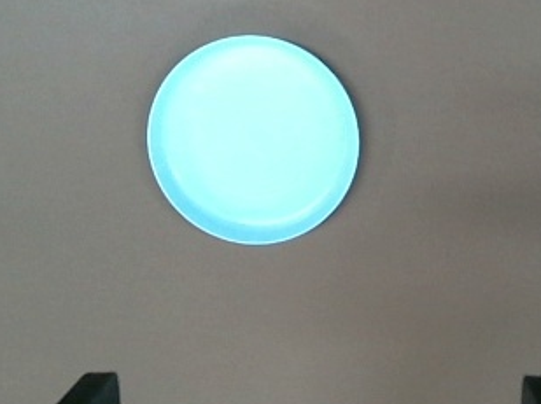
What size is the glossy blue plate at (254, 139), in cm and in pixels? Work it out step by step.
True span ≈ 18.7 cm
Opposite edges: (147, 139), (359, 139)
Span in pixels = 359 - 147 = 212 px
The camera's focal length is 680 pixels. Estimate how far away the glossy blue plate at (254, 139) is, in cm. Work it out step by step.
Distance = focal length × true span / span in pixels = 680 × 18.7 / 212 = 60.0 cm
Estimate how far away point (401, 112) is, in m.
0.606
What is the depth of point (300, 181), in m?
0.615
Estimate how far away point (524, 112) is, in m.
0.603
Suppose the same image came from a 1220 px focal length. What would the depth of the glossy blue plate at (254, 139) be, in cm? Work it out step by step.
Distance = focal length × true span / span in pixels = 1220 × 18.7 / 212 = 107.6 cm
